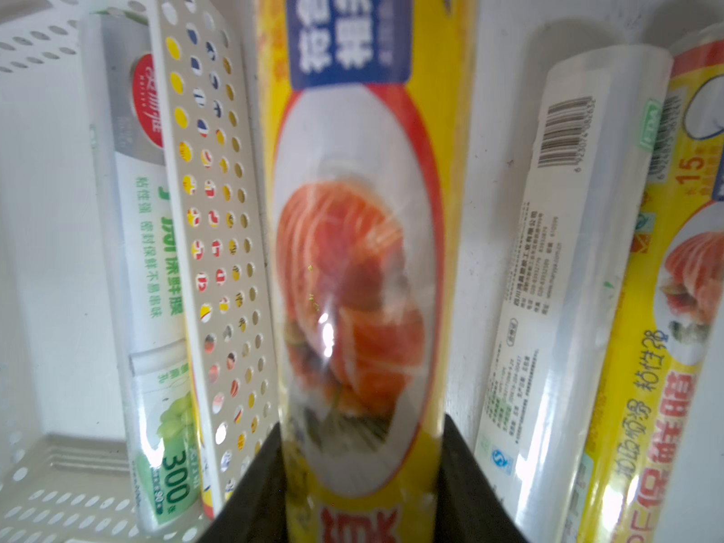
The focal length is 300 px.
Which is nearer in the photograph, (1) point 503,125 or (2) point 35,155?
(1) point 503,125

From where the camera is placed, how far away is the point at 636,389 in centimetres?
15.1

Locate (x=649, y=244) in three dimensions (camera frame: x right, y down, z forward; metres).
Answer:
(0.136, -0.012, 0.147)

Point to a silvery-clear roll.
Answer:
(563,282)

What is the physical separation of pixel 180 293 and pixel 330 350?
0.561ft

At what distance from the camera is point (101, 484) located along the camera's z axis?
257mm

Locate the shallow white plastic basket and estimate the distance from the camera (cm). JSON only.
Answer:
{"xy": [216, 235], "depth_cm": 15.8}

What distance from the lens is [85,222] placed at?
23.3 cm

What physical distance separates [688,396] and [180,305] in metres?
0.276

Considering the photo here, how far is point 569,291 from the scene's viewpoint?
0.461ft

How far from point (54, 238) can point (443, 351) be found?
0.321 metres

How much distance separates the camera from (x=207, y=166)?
6.19 inches

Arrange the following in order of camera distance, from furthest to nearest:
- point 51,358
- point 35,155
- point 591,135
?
point 51,358 → point 35,155 → point 591,135

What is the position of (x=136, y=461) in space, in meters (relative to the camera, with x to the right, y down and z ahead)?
(-0.147, 0.115, 0.195)

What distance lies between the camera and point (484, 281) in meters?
0.190

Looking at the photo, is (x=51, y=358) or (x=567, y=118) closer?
(x=567, y=118)

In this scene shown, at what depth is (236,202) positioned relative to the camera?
7.14 inches

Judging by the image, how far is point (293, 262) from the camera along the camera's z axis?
0.061m

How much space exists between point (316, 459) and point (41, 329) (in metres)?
0.323
